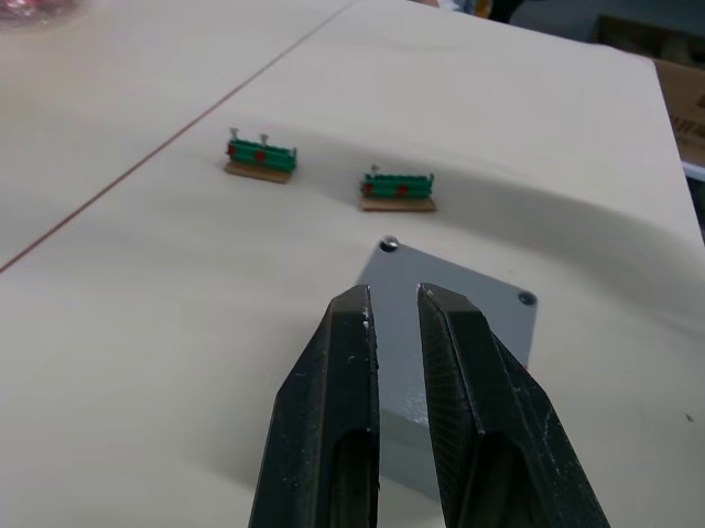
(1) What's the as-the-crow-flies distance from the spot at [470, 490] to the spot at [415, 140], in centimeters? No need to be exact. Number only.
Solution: 32
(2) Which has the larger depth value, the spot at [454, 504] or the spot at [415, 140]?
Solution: spot at [415, 140]
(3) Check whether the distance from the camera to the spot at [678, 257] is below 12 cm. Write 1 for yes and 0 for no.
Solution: 0
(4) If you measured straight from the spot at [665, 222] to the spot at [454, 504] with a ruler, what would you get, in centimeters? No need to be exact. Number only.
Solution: 34
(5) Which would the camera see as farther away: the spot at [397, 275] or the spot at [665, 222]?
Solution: spot at [665, 222]
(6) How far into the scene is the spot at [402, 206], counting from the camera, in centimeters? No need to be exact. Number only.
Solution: 29
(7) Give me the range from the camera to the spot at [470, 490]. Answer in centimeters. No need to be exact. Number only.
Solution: 6
